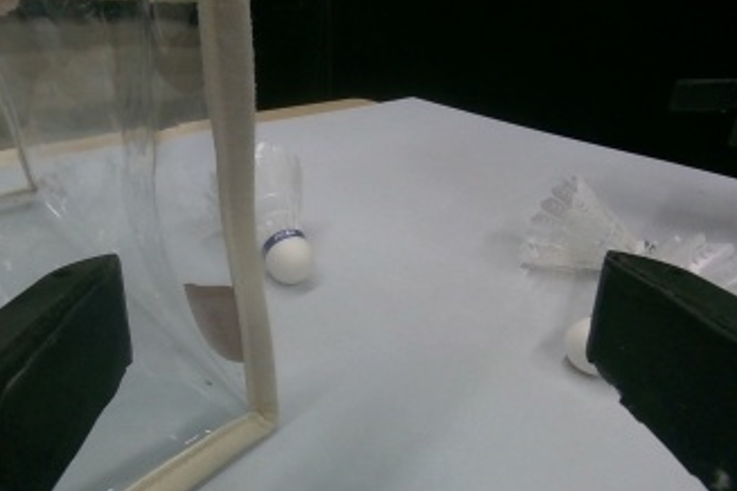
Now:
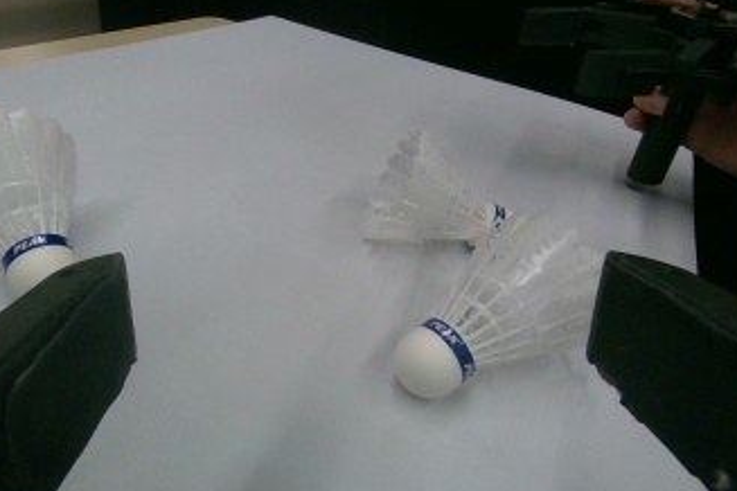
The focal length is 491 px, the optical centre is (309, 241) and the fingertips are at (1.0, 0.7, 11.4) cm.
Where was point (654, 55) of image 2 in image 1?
out of view
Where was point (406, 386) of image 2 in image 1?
[575, 363]
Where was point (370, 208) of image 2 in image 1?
[525, 243]
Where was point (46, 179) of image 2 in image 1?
[291, 192]
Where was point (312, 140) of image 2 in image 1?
[465, 191]
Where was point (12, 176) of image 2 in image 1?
[271, 189]
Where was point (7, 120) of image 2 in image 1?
[271, 151]
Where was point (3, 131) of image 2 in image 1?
[268, 159]
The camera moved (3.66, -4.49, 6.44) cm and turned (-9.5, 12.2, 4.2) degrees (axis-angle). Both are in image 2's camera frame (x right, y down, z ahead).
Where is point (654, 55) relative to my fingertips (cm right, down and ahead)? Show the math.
In image 1: out of view, so can't triangulate
Estimated depth ≈ 25.1 cm
Right of the camera ≈ 17.9 cm
Down from the camera ≈ -9.7 cm
Offset = (right, down, depth) - fingertips = (17.9, -9.7, 25.1) - (1.0, 0.7, 11.4) = (16.9, -10.4, 13.7) cm
Between the fingers? no
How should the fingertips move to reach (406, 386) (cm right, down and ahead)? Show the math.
In image 1: (575, 363)
Lens distortion: small
With the camera's turn undone = (575, 363) rotated by (9.5, -12.2, -4.2) degrees = (452, 259)
Parallax in y = 259 - 386 = -127 px
Pixels from centre = 259 - 241 = 18 px
Depth = (focal length × move down - pixels from centre × move ahead) / parallax = (491 × (-4.49) - 18 × 6.44) / (-127) = (-2204.59 - 115.92) / (-127) = -2320.51 / (-127) = 18.3 cm
Right of the camera = (x - centre x) × depth / focal length = (406 - 309) × 18.3 / 491 = 3.6 cm
Down from the camera = (y - centre y) × depth / focal length = (386 - 241) × 18.3 / 491 = 5.4 cm
Offset = (right, down, depth) - fingertips = (3.6, 5.4, 18.3) - (1.0, 0.7, 11.4) = (2.6, 4.7, 6.9) cm
Between the fingers? no
